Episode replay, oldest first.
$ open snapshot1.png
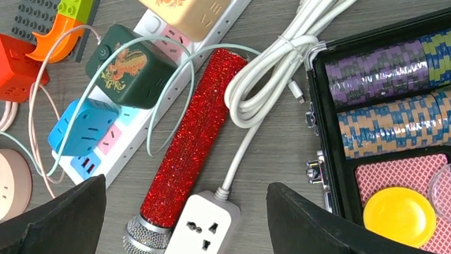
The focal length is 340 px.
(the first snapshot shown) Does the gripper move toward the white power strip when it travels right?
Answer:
yes
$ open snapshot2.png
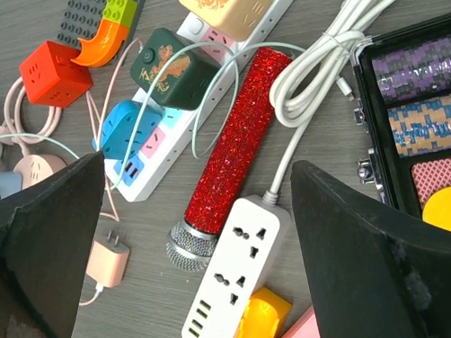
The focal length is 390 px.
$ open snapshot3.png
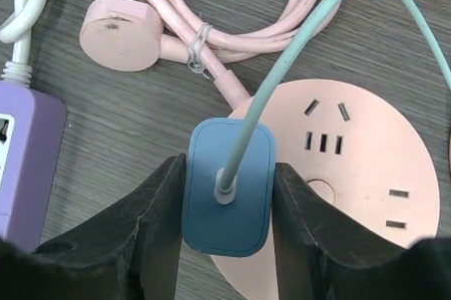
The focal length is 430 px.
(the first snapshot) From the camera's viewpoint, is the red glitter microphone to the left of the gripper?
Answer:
yes
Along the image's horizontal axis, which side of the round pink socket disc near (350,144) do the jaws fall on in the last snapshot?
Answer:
left
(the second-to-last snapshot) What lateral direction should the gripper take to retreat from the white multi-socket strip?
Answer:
left
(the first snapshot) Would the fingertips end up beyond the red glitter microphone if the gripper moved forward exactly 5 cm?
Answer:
no
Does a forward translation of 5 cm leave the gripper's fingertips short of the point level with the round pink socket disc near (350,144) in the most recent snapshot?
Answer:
no
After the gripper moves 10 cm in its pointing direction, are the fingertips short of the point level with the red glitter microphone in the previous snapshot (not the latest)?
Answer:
no
